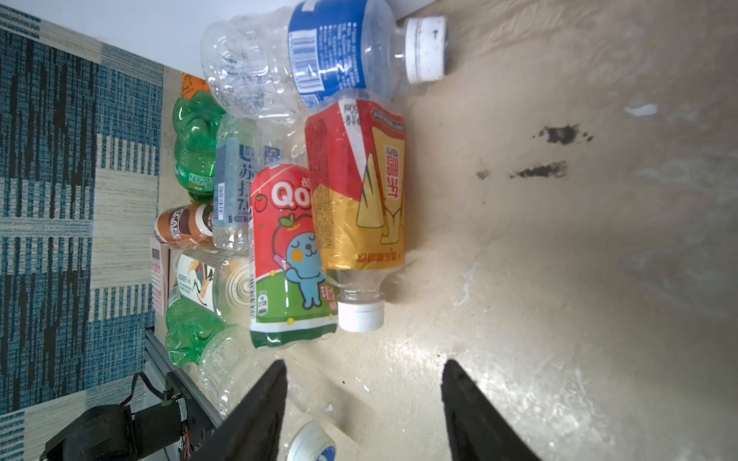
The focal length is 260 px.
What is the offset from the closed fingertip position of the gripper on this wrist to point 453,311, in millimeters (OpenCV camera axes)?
(56, -2, 67)

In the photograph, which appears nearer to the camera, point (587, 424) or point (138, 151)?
point (587, 424)

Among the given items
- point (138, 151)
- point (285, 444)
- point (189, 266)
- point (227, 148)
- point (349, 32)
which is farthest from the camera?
point (138, 151)

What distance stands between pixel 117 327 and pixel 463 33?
858 mm

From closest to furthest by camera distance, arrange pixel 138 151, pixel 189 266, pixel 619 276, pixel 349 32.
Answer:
1. pixel 619 276
2. pixel 349 32
3. pixel 189 266
4. pixel 138 151

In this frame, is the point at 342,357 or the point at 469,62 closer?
the point at 469,62

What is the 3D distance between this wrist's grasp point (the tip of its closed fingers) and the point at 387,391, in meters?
0.115

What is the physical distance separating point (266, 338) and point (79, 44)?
30.75 inches

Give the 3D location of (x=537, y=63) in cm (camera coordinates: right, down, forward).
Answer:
(9.1, -8.1, 13.6)

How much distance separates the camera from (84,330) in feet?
1.881

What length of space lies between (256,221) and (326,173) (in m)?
0.074

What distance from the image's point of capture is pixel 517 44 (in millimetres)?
142

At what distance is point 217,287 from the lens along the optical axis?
23.0 cm

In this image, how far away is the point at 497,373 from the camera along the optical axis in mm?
145

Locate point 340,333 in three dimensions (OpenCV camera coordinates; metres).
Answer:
(-0.021, 0.084, 0.222)

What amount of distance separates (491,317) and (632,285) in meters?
0.061

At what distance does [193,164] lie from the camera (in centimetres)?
29.5

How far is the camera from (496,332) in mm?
145

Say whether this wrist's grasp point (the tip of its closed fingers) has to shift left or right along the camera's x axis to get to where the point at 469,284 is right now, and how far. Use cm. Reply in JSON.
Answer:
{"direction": "right", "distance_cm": 6.3}

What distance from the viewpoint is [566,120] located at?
0.420ft

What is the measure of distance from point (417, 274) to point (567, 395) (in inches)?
3.66

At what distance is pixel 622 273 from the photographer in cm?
11.4

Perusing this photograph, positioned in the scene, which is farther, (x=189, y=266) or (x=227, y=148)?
(x=189, y=266)

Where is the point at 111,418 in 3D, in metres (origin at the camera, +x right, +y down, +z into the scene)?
(-0.360, 0.254, 0.368)

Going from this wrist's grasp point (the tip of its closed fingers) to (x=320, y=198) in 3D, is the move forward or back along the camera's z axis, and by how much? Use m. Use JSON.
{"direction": "forward", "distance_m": 0.058}

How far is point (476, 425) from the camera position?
0.219 feet

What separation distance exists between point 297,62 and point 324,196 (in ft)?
0.251
